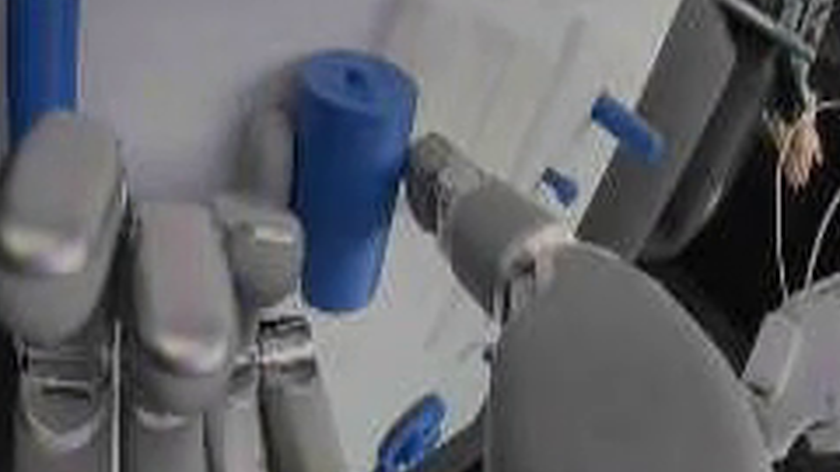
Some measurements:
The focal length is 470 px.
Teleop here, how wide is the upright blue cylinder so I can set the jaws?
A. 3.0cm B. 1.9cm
A
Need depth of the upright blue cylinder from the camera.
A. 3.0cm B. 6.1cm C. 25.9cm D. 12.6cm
D
